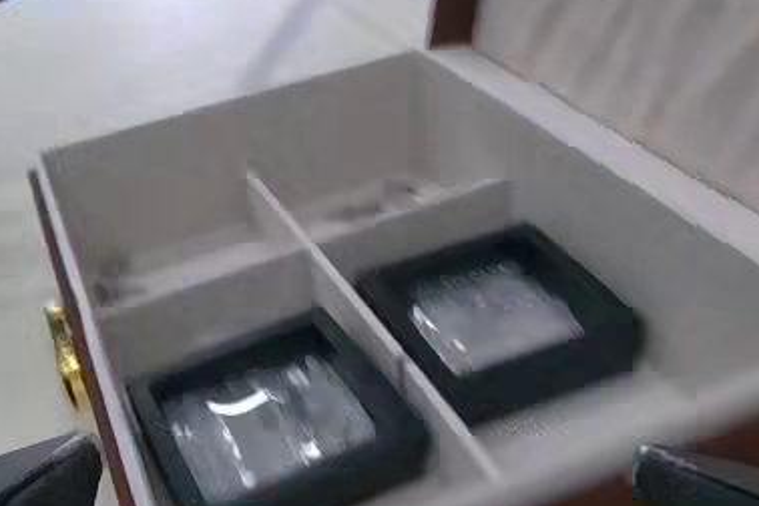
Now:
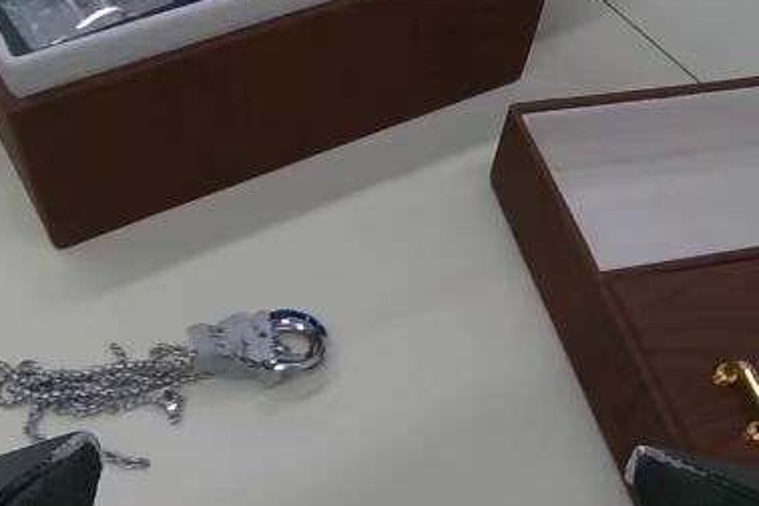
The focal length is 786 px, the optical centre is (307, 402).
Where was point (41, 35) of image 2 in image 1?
[219, 472]
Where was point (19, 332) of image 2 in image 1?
out of view
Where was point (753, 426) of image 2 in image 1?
out of view
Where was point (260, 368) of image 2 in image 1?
out of view
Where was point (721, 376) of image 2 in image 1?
out of view
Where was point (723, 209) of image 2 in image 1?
out of view
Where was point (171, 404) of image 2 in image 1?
out of view
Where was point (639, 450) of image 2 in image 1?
on the gripper
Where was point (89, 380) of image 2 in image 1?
out of view
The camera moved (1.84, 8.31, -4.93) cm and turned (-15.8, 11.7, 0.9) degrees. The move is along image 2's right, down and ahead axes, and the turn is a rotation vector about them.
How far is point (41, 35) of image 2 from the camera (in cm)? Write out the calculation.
Same point in image 1: (219, 472)
Lens distortion: small
Corrected for the turn = (219, 472) rotated by (15.8, -11.7, -0.9) degrees = (46, 254)
Disparity in y = 254 - 35 = 219 px
Pixels from centre = 254 - 402 = -148 px
Depth = (focal length · move down - pixels from centre · move ahead) / disparity = (786 · 8.31 - (-148) · (-4.93)) / 219 = (6531.66 - 729.64) / 219 = 5802.02 / 219 = 26.5 cm
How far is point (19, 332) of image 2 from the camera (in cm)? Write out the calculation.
Same point in image 1: out of view, so can't triangulate
Depth by eye ≈ 21.3 cm
